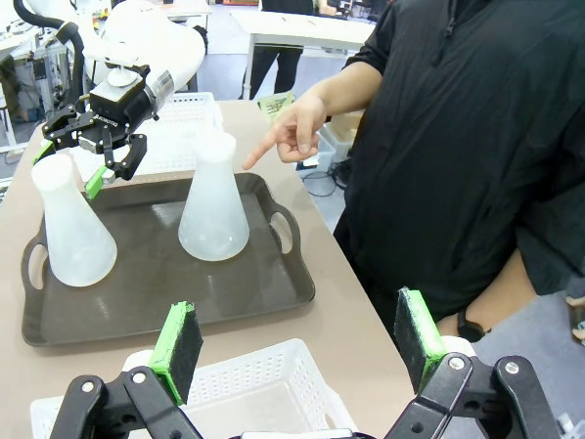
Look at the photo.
Of the two, the grey floor at (227, 72) and pixel (556, 381), the one nearest the camera is pixel (556, 381).
The depth of pixel (203, 75) exceeds that of pixel (297, 416) by 2.7 m.
Subtracting the depth of pixel (142, 378) from that of pixel (536, 89) gives 0.2 m.
The distance between the lens and pixel (325, 209) is 2.0 m.
